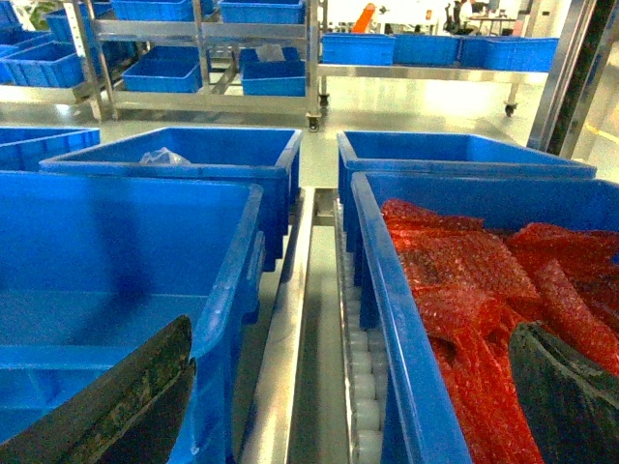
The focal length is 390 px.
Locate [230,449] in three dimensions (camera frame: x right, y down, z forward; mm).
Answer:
(-61, 150, 276)

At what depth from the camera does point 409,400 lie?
160 mm

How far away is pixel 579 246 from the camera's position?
0.456m

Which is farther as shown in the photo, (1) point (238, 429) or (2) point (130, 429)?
(1) point (238, 429)

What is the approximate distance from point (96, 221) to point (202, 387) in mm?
346

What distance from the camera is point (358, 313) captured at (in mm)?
513

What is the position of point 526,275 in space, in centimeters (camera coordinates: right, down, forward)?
(22.1, 3.8, 40.6)

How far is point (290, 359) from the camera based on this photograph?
409mm

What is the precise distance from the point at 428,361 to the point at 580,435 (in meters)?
0.105

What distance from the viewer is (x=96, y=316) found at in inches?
18.53

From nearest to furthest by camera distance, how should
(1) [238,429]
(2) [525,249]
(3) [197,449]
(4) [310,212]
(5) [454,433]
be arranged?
(5) [454,433]
(3) [197,449]
(1) [238,429]
(2) [525,249]
(4) [310,212]

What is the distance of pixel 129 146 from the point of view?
0.792 m

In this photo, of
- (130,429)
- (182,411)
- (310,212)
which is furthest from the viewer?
(310,212)

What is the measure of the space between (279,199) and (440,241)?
9.41 inches

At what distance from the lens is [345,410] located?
1.210 ft

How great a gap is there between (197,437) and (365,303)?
0.820 ft

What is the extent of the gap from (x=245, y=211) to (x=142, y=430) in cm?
32.3

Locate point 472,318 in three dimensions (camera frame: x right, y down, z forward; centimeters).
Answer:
(13.2, 6.6, 32.6)

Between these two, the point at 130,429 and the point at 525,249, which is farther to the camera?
the point at 525,249

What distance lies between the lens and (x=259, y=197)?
1.419ft

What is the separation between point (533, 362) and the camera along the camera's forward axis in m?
0.090

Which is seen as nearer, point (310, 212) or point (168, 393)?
point (168, 393)

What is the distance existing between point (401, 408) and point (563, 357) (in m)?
0.097
